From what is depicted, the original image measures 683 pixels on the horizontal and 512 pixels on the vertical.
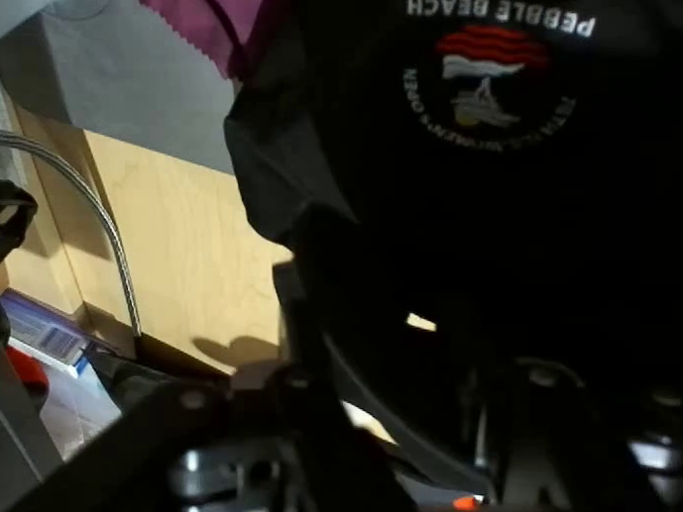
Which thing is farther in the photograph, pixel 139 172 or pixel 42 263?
pixel 42 263

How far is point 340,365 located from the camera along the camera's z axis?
0.493 ft

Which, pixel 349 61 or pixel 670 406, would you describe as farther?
pixel 349 61

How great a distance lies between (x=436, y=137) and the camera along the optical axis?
25.0 centimetres

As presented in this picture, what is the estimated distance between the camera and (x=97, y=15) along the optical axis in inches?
14.17

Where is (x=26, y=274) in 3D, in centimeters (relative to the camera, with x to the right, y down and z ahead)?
(-26.3, 1.5, 58.0)

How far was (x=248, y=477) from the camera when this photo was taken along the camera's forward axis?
0.12 metres

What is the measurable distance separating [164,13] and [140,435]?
26.9 cm

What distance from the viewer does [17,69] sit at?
0.41 m

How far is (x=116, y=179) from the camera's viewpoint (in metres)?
0.46

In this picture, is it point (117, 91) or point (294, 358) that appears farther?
point (117, 91)

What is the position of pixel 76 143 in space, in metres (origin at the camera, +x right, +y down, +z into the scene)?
(-0.167, -0.072, 0.443)

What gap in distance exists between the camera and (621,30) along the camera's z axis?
0.705ft

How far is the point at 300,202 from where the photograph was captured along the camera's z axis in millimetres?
294

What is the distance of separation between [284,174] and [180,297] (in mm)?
270

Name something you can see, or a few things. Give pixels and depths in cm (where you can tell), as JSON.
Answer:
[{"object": "Pebble Beach emblem", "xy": [522, 117], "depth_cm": 23.4}, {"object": "cap", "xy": [402, 426]}]

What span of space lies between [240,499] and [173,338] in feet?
1.56

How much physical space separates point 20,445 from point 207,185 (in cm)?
18.2
